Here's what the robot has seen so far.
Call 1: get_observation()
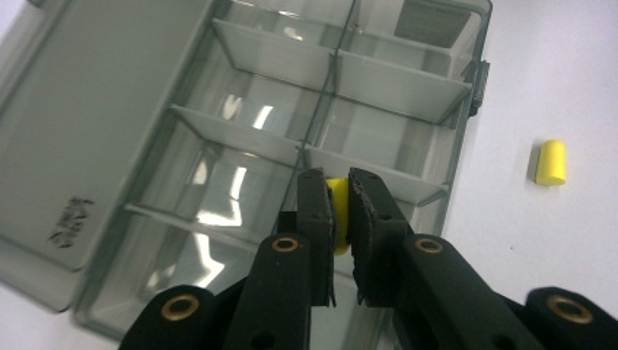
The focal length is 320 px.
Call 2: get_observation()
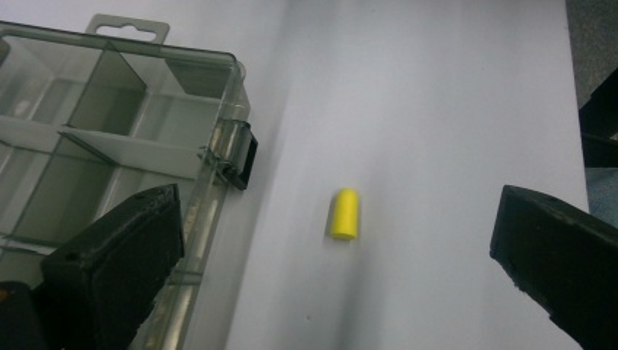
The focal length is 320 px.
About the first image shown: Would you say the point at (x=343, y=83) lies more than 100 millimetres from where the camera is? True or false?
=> true
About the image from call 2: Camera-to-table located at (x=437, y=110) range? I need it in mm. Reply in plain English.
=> Looking through the camera, the table located at (x=437, y=110) is about 180 millimetres away.
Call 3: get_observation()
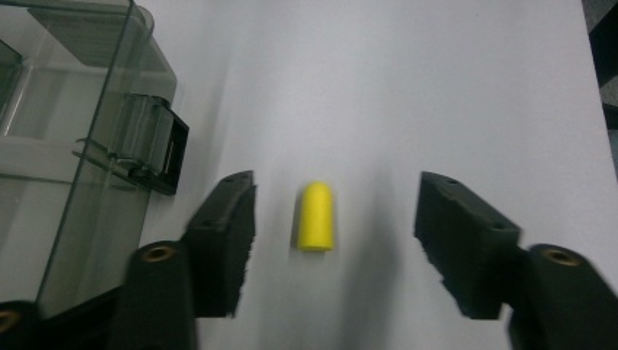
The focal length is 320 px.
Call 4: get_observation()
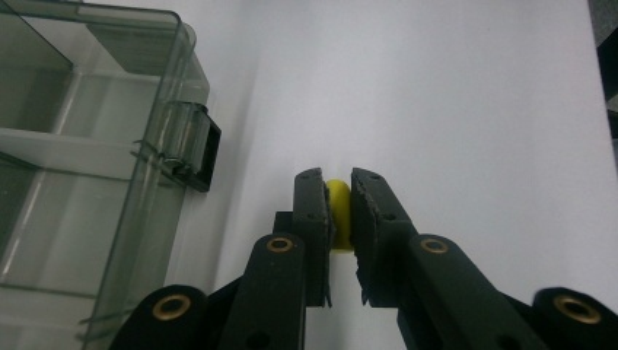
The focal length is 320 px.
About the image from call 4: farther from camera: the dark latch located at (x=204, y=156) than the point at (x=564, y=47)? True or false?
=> false
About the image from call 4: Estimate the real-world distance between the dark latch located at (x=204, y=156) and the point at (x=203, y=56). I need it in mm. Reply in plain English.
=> In the real scene, the dark latch located at (x=204, y=156) and the point at (x=203, y=56) are separated by 62 millimetres, point to point.
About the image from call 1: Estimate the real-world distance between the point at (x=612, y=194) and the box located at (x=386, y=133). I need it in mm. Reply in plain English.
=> Measured point to point, the point at (x=612, y=194) and the box located at (x=386, y=133) are 124 millimetres apart.
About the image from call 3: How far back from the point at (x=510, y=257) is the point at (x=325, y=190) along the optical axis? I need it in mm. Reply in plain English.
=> The difference in camera distance, the point at (x=325, y=190) minus the point at (x=510, y=257), is 48 millimetres.
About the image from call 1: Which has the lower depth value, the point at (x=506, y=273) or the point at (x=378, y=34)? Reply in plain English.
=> Between the point at (x=506, y=273) and the point at (x=378, y=34), the one that comes first in depth is the point at (x=506, y=273).
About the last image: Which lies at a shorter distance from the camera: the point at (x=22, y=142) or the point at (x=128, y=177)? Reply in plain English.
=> Comparing the point at (x=22, y=142) with the point at (x=128, y=177), the nearer to the camera is the point at (x=22, y=142).
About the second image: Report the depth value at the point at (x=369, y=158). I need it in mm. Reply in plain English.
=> The depth of the point at (x=369, y=158) is 171 millimetres.
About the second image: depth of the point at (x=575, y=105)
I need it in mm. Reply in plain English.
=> The depth of the point at (x=575, y=105) is 180 millimetres.
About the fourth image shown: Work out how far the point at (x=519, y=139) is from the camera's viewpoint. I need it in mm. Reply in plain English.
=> From the look of it, the point at (x=519, y=139) is 142 millimetres from the camera.
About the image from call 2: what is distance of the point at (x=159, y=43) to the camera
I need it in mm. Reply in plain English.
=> The point at (x=159, y=43) appears at a camera distance of 154 millimetres.
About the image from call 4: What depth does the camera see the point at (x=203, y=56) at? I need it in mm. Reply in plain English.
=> The point at (x=203, y=56) lies at roughly 152 millimetres from the camera.
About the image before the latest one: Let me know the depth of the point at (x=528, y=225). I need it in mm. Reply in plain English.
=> The point at (x=528, y=225) lies at roughly 122 millimetres from the camera.
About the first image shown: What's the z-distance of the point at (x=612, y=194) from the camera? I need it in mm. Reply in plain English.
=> The camera is separated from the point at (x=612, y=194) by 169 millimetres.
